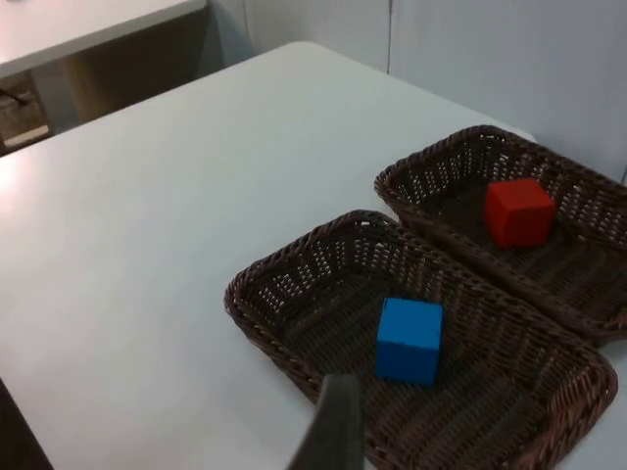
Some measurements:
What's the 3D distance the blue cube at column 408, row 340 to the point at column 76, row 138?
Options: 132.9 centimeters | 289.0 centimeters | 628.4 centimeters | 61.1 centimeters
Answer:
61.1 centimeters
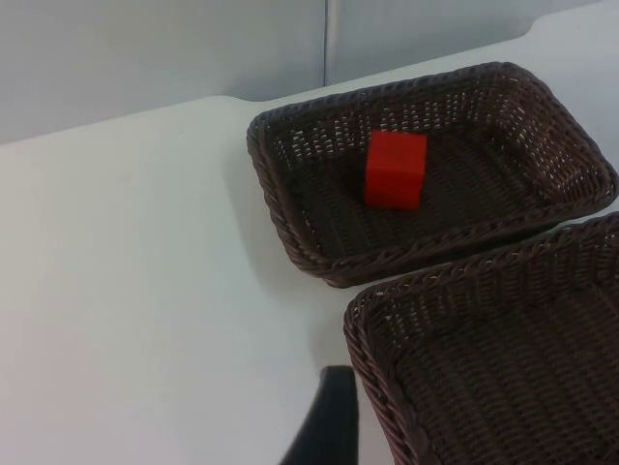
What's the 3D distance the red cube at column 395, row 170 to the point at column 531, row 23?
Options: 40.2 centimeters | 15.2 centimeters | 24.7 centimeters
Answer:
40.2 centimeters
